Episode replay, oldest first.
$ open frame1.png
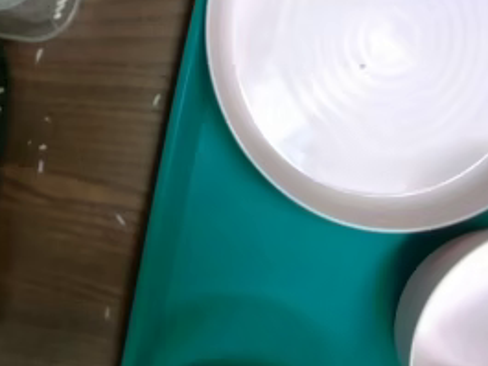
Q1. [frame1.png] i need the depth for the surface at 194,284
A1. 0.300m

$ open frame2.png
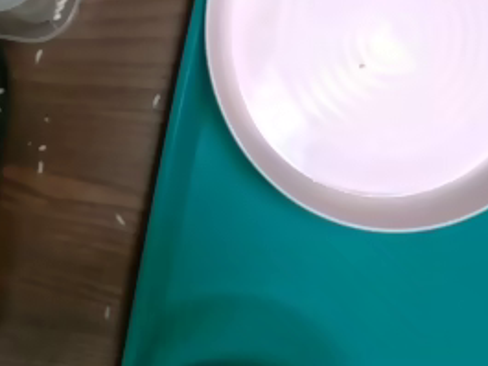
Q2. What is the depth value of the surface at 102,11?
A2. 0.283m

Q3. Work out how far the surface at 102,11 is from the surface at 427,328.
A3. 0.232m

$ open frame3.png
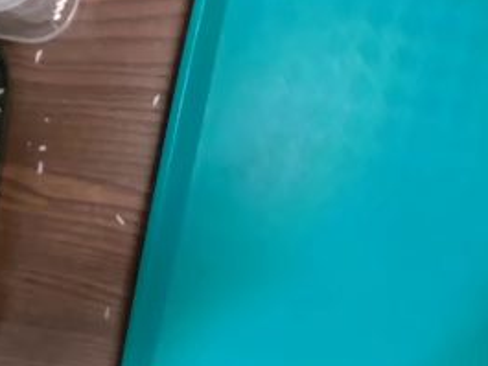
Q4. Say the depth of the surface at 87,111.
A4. 0.286m

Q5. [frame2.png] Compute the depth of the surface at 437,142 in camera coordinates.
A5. 0.311m

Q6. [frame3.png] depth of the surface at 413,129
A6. 0.311m

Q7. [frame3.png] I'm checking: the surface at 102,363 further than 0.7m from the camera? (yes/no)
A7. no

